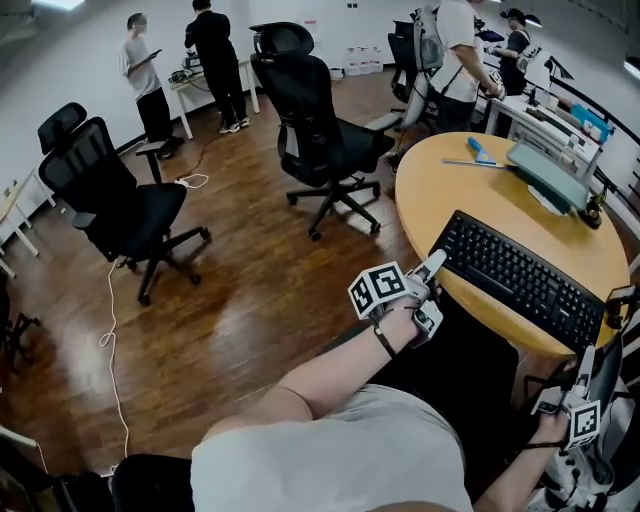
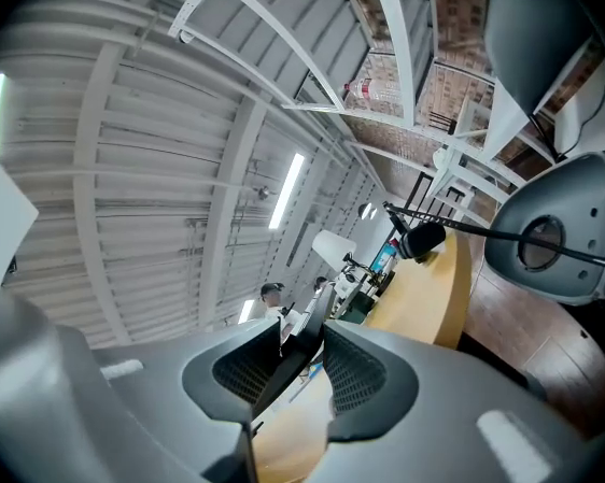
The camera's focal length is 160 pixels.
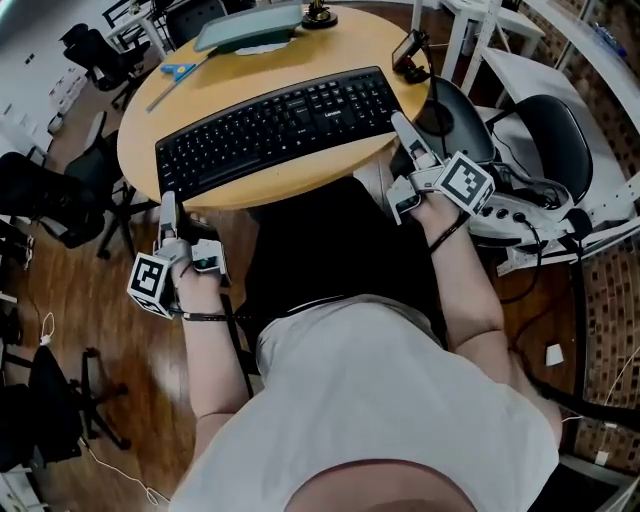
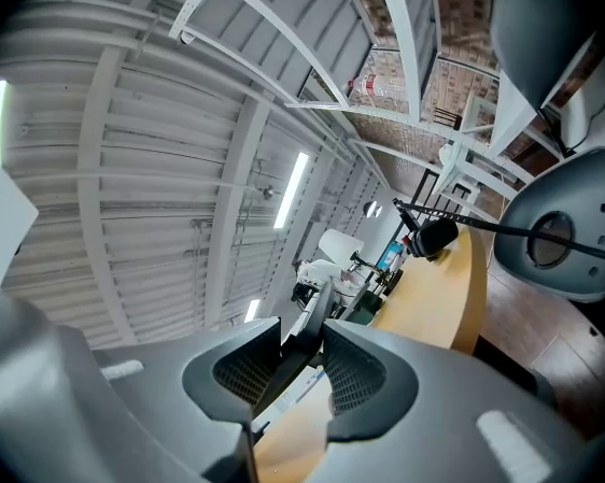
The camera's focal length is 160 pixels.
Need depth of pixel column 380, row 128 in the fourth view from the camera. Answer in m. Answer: about 1.92 m
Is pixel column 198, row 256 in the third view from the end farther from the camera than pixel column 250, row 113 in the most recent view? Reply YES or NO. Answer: YES
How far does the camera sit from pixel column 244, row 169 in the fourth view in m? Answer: about 1.74 m
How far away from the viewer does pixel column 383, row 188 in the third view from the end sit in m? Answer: about 3.91 m
